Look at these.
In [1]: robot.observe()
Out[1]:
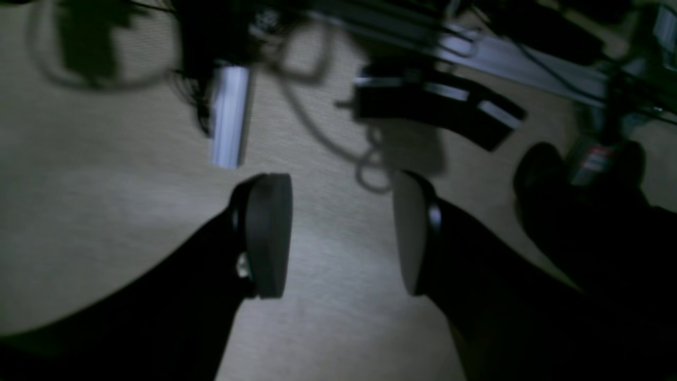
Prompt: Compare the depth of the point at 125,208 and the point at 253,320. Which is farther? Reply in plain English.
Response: Between the point at 125,208 and the point at 253,320, the object deeper in the scene is the point at 253,320.

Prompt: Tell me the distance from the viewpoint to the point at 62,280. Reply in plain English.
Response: The point at 62,280 is at a depth of 14.2in.

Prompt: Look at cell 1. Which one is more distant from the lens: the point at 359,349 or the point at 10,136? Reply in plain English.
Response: Comparing how far the point at 359,349 and the point at 10,136 are from the camera, the farther is the point at 359,349.

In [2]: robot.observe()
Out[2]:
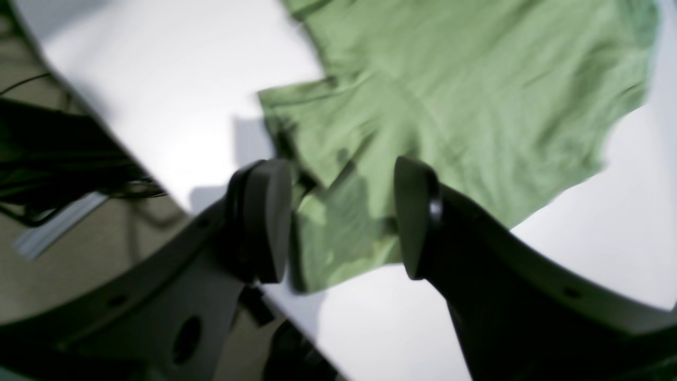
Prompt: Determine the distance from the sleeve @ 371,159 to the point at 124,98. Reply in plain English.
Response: The vector from the sleeve @ 371,159 to the point at 124,98 has a length of 6.4in.

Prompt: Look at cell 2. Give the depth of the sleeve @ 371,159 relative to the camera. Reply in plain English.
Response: Measured from the camera, the sleeve @ 371,159 is 8.9in away.

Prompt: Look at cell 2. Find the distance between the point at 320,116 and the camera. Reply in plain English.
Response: The estimated depth of the point at 320,116 from the camera is 8.1in.

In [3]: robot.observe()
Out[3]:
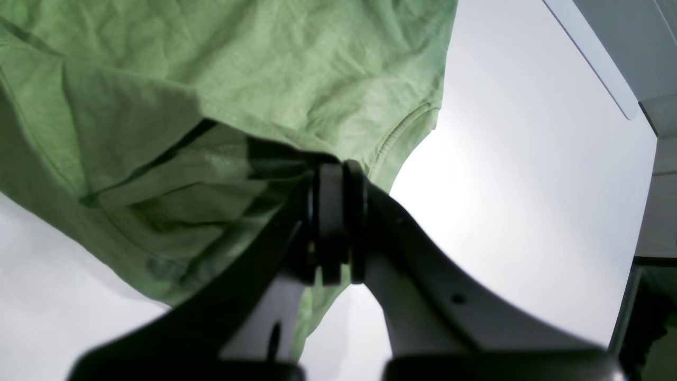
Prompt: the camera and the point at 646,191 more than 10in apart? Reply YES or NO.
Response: YES

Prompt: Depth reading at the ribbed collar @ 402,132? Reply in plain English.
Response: From where the picture was taken, the ribbed collar @ 402,132 is about 10.6in away.

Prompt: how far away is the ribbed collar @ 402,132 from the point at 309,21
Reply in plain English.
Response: Straight-line distance, the point at 309,21 to the ribbed collar @ 402,132: 4.9in.

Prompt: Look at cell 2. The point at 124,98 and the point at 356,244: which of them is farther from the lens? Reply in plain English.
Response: When the point at 124,98 and the point at 356,244 are compared by camera distance, the farther is the point at 356,244.

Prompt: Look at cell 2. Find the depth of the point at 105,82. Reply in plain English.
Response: The range from the camera to the point at 105,82 is 6.4in.

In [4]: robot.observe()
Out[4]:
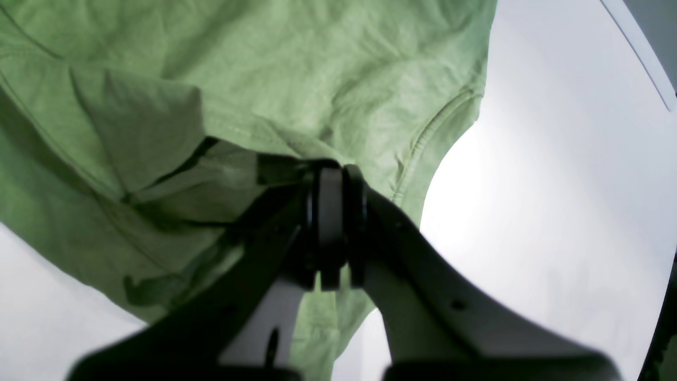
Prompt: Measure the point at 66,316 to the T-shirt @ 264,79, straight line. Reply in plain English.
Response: Going straight from the point at 66,316 to the T-shirt @ 264,79 covers 6.5in.

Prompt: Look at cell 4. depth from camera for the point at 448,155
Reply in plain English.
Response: The distance from the camera to the point at 448,155 is 9.7in.

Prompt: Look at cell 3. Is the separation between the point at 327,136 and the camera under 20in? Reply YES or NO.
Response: YES

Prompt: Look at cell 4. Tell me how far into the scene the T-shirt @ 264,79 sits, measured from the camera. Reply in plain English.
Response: The estimated depth of the T-shirt @ 264,79 from the camera is 7.2in.

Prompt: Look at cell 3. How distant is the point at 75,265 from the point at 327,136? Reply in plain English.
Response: The real-world distance between the point at 327,136 and the point at 75,265 is approximately 7.2in.

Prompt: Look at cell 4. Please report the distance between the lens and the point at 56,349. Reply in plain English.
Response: In camera coordinates, the point at 56,349 has a depth of 5.5in.

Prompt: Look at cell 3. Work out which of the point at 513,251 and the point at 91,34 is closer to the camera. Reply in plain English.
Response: Between the point at 513,251 and the point at 91,34, the one that comes first in depth is the point at 91,34.

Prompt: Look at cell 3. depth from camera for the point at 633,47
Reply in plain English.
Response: In camera coordinates, the point at 633,47 has a depth of 17.6in.

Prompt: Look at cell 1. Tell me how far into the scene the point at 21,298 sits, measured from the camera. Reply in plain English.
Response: The camera is separated from the point at 21,298 by 14.4in.

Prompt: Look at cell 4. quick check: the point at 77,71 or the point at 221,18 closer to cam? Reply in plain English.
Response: Comparing the point at 77,71 with the point at 221,18, the nearer to the camera is the point at 77,71.

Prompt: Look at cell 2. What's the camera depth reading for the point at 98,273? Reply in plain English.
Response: Seen from the camera, the point at 98,273 lies at a depth of 30.8in.

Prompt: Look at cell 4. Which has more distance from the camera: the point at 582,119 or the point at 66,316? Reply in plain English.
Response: For the point at 66,316 versus the point at 582,119, the deeper object is the point at 582,119.

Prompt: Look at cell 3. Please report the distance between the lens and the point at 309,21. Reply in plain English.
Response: The distance between the lens and the point at 309,21 is 9.6in.

